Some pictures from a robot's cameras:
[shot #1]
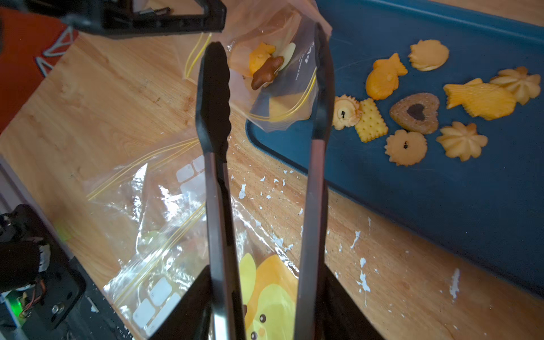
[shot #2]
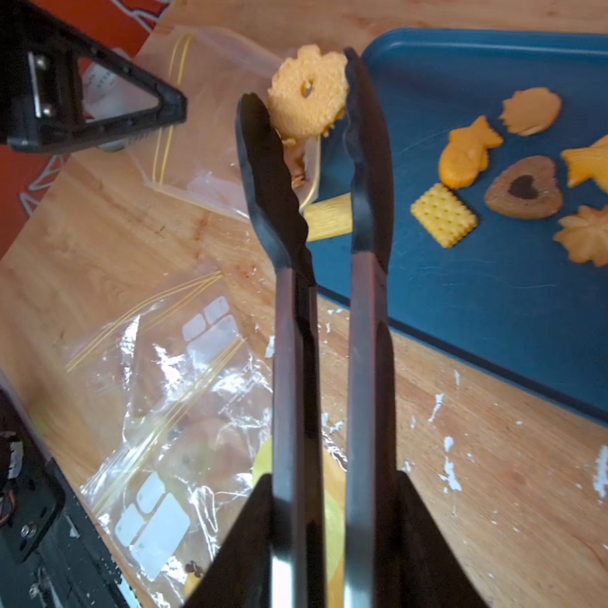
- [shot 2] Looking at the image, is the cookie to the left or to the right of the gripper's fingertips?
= right
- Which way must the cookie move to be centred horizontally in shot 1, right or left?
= left
